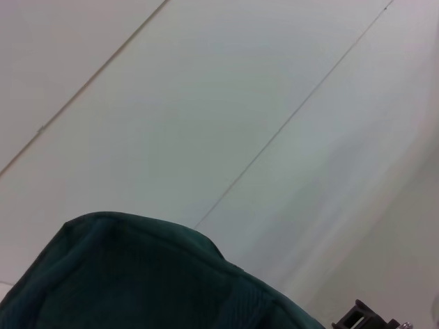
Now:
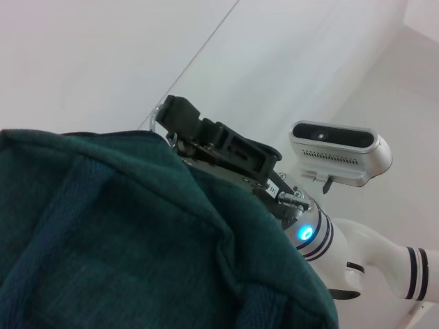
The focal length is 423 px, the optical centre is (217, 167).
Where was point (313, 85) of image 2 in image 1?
[365, 182]
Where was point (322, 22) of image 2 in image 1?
[374, 125]
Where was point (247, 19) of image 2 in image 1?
[303, 127]
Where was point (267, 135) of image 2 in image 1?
[317, 231]
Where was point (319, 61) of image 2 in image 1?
[370, 160]
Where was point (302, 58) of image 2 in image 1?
[353, 158]
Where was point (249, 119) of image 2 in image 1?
[300, 216]
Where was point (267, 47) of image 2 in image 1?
[320, 150]
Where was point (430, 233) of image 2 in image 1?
out of view
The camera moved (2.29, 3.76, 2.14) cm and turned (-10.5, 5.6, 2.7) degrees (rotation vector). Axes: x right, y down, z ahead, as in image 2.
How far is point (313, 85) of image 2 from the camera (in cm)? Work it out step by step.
Match in image 1: (365, 182)
Lens distortion: small
With the camera's turn undone = (365, 182) rotated by (10.5, -5.6, -2.7) degrees = (320, 99)
Shift in y = 99 − 85 = 14 px
Pixels from centre = 99 − 167 = -68 px
Depth = (focal length × move down − pixels from centre × move ahead) / shift = (423 × 3.76 − (-68) × 2.14) / 14 = (1590.48 − (-145.52)) / 14 = 1736 / 14 = 124.0 cm
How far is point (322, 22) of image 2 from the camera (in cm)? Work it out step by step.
Match in image 1: (374, 125)
Lens distortion: small
With the camera's turn undone = (374, 125) rotated by (10.5, -5.6, -2.7) degrees = (329, 40)
Shift in y = 40 − 22 = 18 px
Pixels from centre = 40 − 167 = -127 px
Depth = (focal length × move down − pixels from centre × move ahead) / shift = (423 × 3.76 − (-127) × 2.14) / 18 = (1590.48 − (-271.78)) / 18 = 1862.26 / 18 = 103.5 cm
